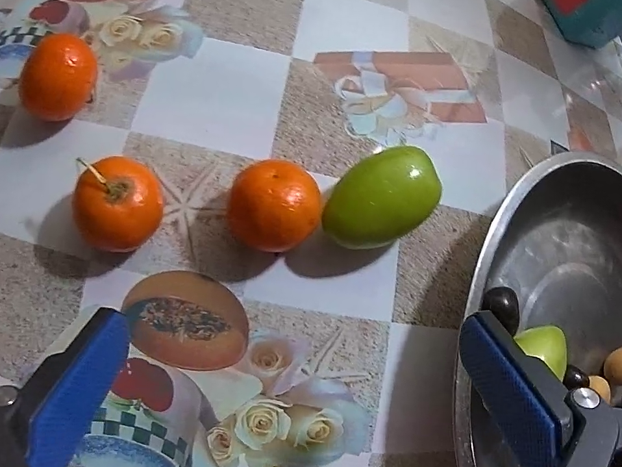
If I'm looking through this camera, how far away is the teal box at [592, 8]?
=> That's 23.6 centimetres.
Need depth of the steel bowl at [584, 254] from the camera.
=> Approximately 20.7 centimetres.
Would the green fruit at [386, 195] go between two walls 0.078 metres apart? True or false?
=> True.
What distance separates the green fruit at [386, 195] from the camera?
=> About 15.3 centimetres.
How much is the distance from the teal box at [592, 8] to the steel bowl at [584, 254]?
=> They're about 20.7 centimetres apart.
